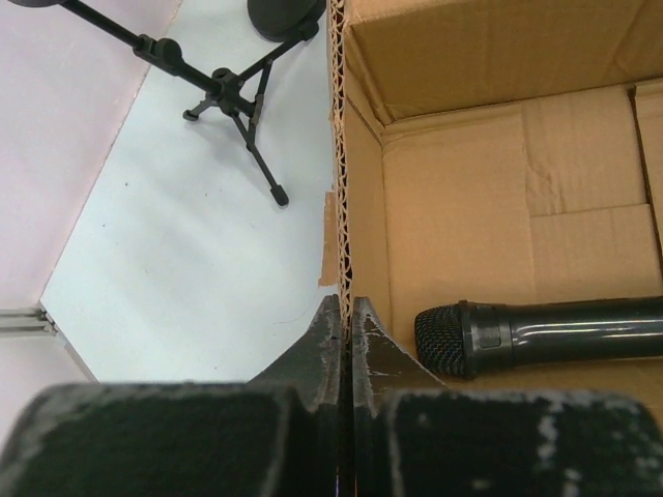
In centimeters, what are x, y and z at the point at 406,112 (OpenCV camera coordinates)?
(5.5, -10.0, 32.6)

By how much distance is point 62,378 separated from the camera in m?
0.658

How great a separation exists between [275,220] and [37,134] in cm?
35.4

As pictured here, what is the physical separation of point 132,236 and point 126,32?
0.301m

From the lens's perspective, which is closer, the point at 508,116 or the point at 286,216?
the point at 508,116

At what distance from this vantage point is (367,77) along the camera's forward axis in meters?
0.269

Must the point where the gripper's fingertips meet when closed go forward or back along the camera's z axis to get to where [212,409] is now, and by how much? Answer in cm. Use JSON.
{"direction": "back", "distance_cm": 11.5}

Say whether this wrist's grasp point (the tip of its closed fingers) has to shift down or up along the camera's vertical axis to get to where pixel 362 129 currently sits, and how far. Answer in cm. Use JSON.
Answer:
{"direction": "up", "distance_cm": 8.9}

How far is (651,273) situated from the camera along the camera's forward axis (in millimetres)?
276

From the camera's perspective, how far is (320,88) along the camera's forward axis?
1.542ft

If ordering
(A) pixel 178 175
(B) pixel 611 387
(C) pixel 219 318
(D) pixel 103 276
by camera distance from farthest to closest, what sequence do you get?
(D) pixel 103 276 > (A) pixel 178 175 > (C) pixel 219 318 > (B) pixel 611 387

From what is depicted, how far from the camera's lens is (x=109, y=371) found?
591 mm

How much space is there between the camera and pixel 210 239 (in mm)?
526

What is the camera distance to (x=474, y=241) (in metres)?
0.314

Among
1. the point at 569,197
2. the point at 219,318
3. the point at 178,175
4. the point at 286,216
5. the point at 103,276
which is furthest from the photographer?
the point at 103,276

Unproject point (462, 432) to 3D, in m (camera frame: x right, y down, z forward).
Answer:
(0.010, 0.013, 0.032)

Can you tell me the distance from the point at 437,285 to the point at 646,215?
14.5 cm

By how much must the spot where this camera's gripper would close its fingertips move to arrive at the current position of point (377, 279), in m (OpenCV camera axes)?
(0.023, 0.000, 0.130)

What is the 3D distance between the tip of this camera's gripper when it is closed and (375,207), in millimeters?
155

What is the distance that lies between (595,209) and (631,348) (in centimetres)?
9.6

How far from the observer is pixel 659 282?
0.897 feet

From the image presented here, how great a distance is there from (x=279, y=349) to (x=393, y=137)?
0.244m

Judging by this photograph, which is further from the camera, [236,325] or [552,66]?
[236,325]

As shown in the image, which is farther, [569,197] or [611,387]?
[569,197]

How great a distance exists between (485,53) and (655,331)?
0.190 metres

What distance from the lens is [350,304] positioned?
0.128m

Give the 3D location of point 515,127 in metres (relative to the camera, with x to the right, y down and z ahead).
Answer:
(0.133, -0.087, 0.316)
